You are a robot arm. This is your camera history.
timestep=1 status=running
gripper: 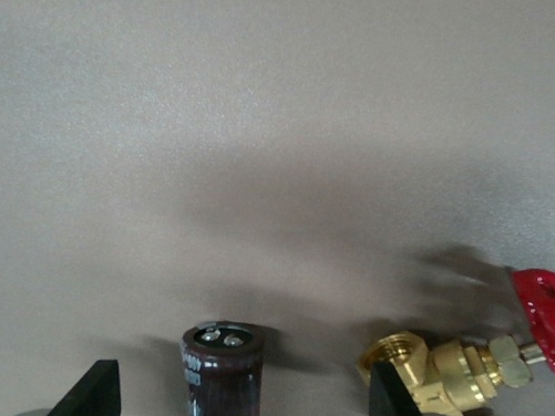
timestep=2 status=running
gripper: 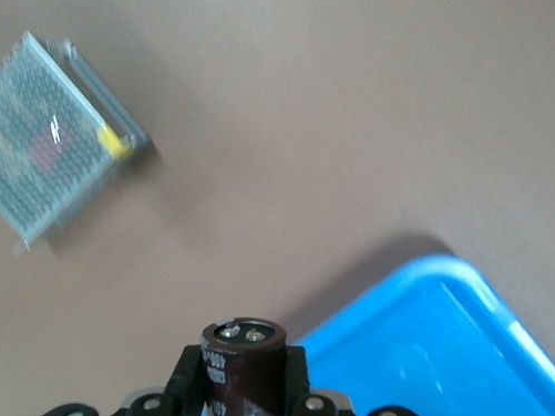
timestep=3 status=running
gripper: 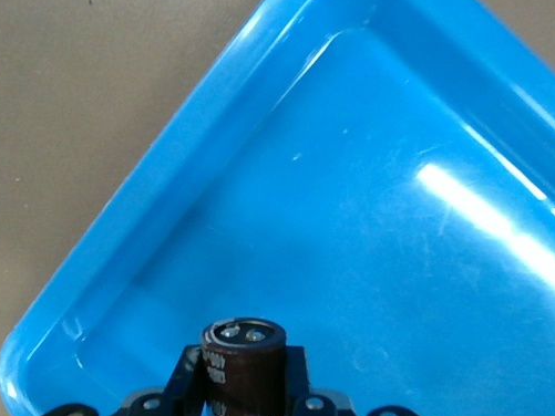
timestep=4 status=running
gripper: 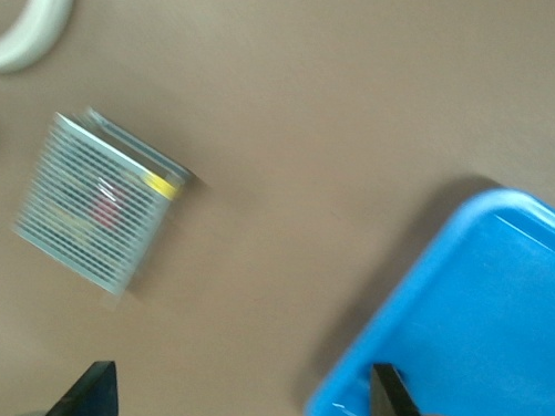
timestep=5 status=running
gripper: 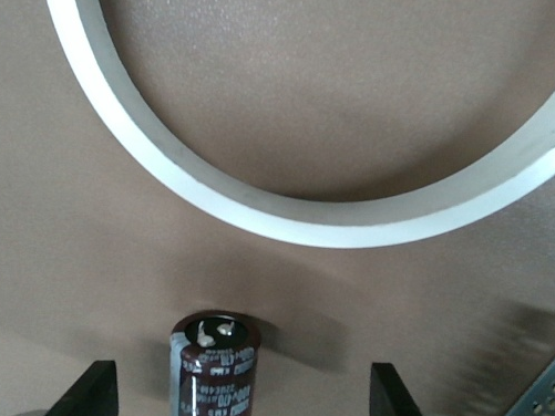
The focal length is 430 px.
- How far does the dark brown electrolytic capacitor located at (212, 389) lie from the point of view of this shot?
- Roughly 0.135 m.
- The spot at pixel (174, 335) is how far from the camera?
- I'd estimate 0.142 m.
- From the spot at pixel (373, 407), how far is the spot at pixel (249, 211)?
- roughly 0.080 m
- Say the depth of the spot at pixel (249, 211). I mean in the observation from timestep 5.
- It's roughly 0.123 m from the lens.
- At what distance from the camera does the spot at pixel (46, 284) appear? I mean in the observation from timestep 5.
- I'd estimate 0.157 m.
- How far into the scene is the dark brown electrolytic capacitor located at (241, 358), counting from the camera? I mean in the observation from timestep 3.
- 0.133 m from the camera.
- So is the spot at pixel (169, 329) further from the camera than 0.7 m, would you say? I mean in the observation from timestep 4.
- nope
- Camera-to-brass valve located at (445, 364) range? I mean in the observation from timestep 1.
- Its depth is about 0.142 m.
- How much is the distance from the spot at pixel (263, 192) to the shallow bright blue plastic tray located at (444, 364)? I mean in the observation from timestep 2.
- About 0.191 m, straight-line.
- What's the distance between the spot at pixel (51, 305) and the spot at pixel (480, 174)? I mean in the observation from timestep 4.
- Around 0.396 m, point to point.
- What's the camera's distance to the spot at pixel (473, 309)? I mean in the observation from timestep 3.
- It's roughly 0.195 m from the lens.
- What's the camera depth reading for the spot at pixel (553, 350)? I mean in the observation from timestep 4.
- The camera is 0.342 m from the spot at pixel (553, 350).
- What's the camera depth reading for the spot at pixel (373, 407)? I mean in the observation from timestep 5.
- It's about 0.143 m away.
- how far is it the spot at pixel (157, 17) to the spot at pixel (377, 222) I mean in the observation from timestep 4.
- About 0.234 m.
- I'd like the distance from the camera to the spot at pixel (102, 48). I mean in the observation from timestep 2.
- 0.324 m.
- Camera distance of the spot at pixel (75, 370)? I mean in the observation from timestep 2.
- 0.372 m.
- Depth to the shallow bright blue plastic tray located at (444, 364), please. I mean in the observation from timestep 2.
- That's 0.324 m.
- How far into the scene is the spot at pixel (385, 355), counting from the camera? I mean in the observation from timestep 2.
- Approximately 0.329 m.
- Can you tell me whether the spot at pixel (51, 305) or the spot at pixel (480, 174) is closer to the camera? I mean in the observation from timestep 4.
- The spot at pixel (480, 174), I think.
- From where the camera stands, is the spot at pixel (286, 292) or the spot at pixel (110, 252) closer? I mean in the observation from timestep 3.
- The spot at pixel (110, 252), I think.
